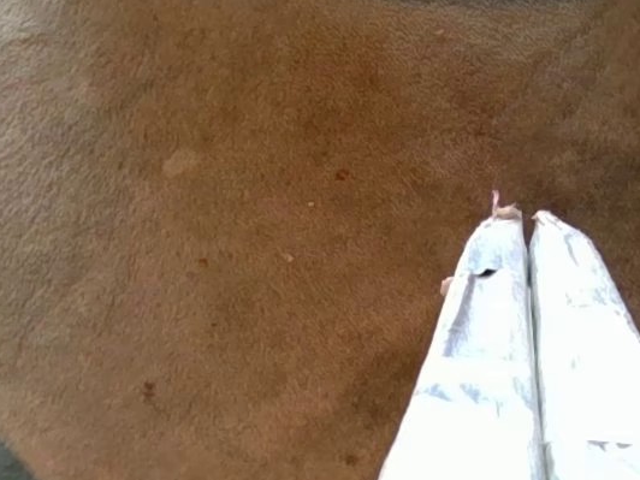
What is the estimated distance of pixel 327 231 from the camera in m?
0.60

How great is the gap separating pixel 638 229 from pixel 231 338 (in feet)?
1.04

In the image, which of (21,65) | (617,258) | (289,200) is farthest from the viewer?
(21,65)

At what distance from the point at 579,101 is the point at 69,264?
0.41 m

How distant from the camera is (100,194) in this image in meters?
0.63

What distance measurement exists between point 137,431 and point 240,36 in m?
0.31

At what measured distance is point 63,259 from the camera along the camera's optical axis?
63.6 cm

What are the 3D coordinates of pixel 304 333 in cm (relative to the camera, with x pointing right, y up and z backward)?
(-0.9, -7.2, -59.6)

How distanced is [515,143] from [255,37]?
0.21 metres

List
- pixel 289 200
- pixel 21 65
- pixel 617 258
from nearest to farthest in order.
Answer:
pixel 617 258 < pixel 289 200 < pixel 21 65

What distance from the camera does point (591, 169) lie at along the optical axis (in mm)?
562

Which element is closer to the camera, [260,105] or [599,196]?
[599,196]

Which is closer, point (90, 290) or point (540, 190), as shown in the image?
point (540, 190)

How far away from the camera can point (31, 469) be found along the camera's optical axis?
2.071 ft

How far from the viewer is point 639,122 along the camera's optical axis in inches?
21.94

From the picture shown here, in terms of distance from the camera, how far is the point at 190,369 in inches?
24.07

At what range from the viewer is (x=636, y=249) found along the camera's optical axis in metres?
0.55

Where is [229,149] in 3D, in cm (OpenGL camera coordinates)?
(-6.6, 6.7, -61.6)

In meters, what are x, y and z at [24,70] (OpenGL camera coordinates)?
(-0.222, 0.129, -0.650)

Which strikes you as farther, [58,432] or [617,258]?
[58,432]

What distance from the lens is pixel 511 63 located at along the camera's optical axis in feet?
1.90

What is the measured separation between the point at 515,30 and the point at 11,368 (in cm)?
46.4

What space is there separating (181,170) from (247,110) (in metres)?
0.07
